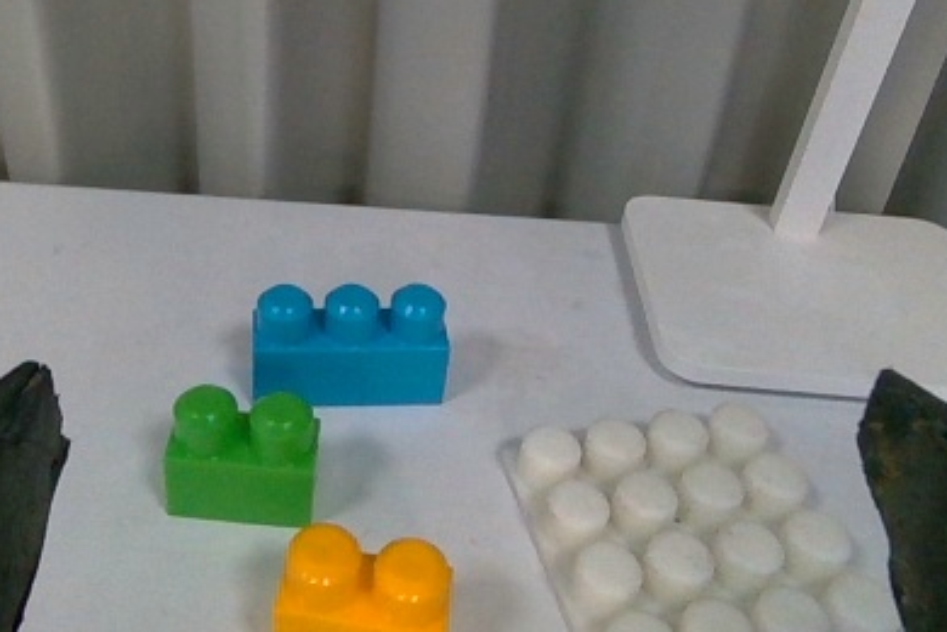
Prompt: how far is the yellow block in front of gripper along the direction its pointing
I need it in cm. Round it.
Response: 16 cm

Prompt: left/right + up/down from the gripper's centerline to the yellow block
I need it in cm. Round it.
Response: Left by 1 cm, then down by 23 cm

